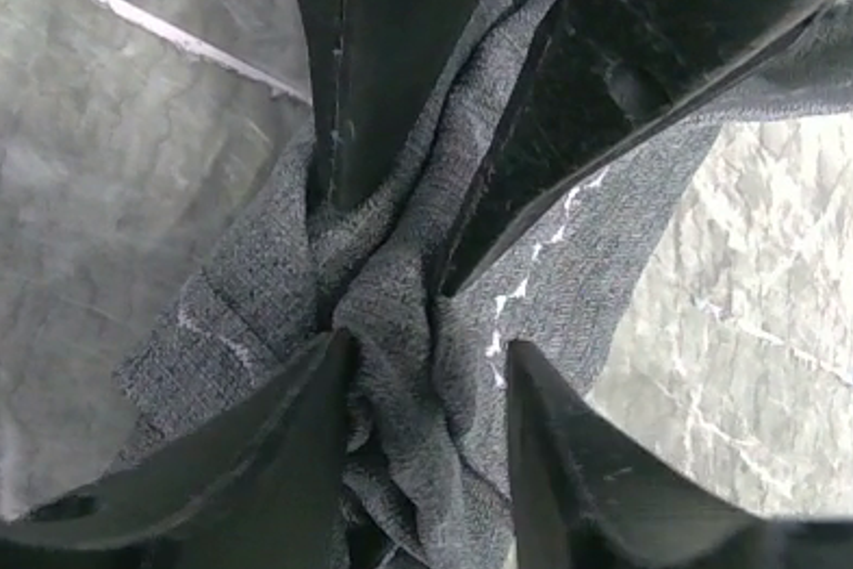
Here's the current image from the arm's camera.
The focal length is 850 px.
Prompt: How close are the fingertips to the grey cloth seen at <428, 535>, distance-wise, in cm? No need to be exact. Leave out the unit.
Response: 4

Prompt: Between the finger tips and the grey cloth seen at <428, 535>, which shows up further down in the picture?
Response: the grey cloth seen at <428, 535>

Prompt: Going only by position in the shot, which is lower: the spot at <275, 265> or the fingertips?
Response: the fingertips

